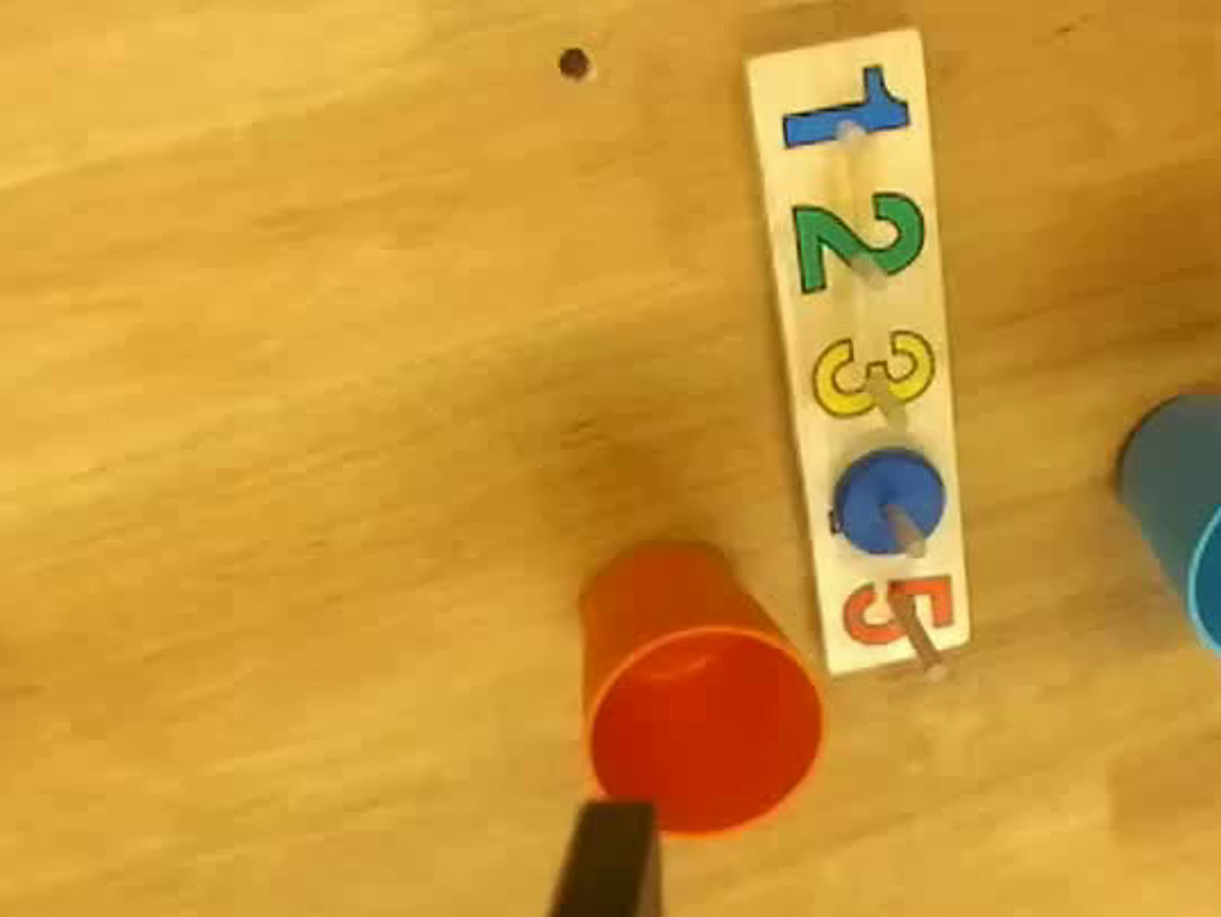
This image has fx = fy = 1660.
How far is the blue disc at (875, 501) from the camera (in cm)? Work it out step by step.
Physical size ≈ 3.8 cm
Endpoints: (834, 501), (945, 501)
Apparent size = 945 - 834 = 111 px
Depth = focal length · physical size / apparent size = 1660 · 3.8 / 111 = 56.8 cm
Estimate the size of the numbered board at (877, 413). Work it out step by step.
Physical size ≈ 21.5 cm
Endpoints: (833, 44), (907, 660)
Apparent size = √((907 - 833)² + (660 - 44)²) = 620 px
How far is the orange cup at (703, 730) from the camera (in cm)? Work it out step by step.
Physical size ≈ 9.8 cm
Endpoints: (699, 544), (706, 835)
Apparent size = √((706 - 699)² + (835 - 544)²) = 291 px
Depth = focal length · physical size / apparent size = 1660 · 9.8 / 291 = 55.9 cm
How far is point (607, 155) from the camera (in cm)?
50.3
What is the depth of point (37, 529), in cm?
52.1
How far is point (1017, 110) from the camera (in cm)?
52.5
